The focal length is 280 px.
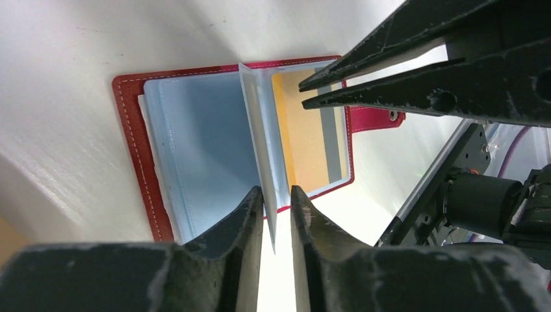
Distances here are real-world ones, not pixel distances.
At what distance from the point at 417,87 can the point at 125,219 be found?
0.152 m

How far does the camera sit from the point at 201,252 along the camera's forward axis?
68 millimetres

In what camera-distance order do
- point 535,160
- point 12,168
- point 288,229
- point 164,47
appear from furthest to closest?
point 535,160 → point 288,229 → point 164,47 → point 12,168

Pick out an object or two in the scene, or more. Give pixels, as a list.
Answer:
- clear sleeve page (256, 123)

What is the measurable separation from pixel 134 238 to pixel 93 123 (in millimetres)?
64

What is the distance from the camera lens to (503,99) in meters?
0.080

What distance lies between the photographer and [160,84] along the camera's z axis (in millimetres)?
142

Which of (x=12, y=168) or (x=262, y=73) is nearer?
(x=12, y=168)

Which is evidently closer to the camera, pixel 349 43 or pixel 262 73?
pixel 262 73

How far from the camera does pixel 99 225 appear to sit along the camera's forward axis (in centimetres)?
14.3

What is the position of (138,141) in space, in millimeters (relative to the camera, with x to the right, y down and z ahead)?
(-73, -8, 143)

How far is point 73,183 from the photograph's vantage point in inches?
5.29

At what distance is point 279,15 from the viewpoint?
0.183 m

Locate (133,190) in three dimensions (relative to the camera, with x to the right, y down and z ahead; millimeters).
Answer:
(-78, 18, 149)

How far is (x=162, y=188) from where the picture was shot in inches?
5.98

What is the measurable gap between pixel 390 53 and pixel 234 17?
0.100 meters

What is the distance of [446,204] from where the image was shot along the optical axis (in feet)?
0.985
